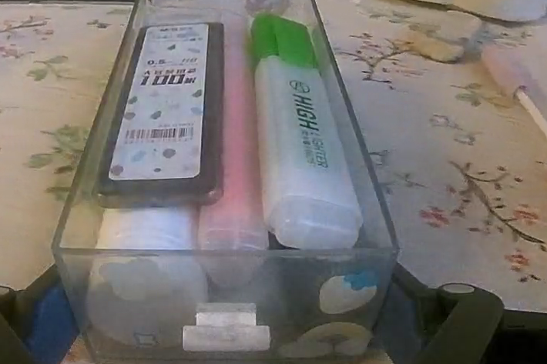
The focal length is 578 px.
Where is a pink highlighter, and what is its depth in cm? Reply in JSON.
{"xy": [235, 151], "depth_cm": 14.8}
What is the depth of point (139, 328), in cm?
12.0
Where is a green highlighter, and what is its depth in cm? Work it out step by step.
Position in the image: (301, 128)
Edge pixels: (258, 138), (337, 129)
Apparent size = sqrt((337 - 258)**2 + (138 - 129)**2) = 80 px
Actual size ~ 2.1 cm
Depth = focal length * actual size / apparent size = 578 * 2.1 / 80 = 15.2 cm
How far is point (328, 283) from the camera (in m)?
0.11
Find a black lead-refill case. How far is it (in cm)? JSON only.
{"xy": [166, 112], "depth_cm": 15.6}
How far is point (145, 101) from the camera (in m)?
0.16
